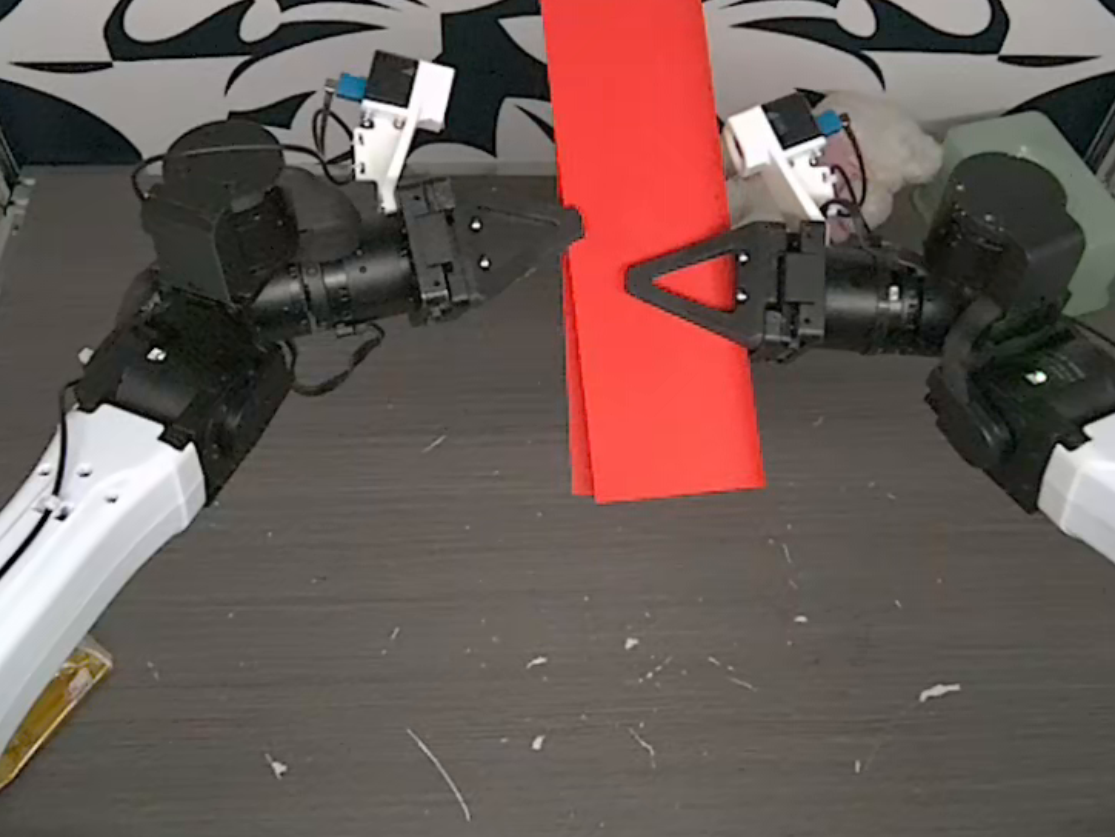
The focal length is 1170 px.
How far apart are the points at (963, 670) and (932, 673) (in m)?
0.027
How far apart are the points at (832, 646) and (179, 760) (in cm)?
49.9
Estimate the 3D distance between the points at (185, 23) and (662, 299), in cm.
68.1
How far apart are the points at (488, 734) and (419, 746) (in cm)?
5.2
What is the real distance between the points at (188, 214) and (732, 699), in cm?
58.7
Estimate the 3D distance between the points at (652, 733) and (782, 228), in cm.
44.2
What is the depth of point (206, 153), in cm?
55.3
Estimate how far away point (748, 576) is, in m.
0.948
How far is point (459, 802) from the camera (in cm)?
83.5
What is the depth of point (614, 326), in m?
0.640
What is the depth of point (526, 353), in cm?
64.4
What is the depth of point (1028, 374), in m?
0.585
